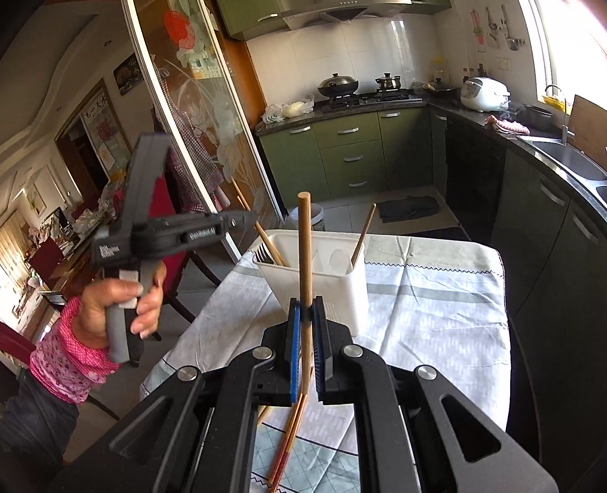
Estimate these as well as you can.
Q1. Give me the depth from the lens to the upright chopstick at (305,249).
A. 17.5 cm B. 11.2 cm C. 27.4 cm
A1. B.

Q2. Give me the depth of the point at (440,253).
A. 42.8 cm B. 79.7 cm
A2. A.

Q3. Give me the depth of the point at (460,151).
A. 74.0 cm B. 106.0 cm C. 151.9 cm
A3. B.

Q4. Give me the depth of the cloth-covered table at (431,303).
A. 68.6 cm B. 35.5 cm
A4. B.

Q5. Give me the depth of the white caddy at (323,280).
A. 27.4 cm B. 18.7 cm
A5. A.

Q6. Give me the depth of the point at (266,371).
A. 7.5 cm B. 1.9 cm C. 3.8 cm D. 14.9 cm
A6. A.

